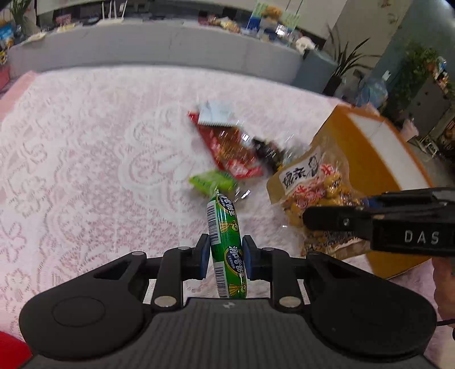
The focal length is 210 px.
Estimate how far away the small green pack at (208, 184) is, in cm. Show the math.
Physical size ≈ 4.7 cm
Edges: (195, 189), (232, 177)
Size in the image = sqrt((232 - 195)^2 + (189 - 177)^2) = 39 px
Distance from the camera = focal length * physical size / size in the image = 210 * 4.7 / 39 = 25.3 cm
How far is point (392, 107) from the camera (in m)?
1.823
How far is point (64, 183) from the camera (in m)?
0.224
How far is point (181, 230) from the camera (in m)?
0.241
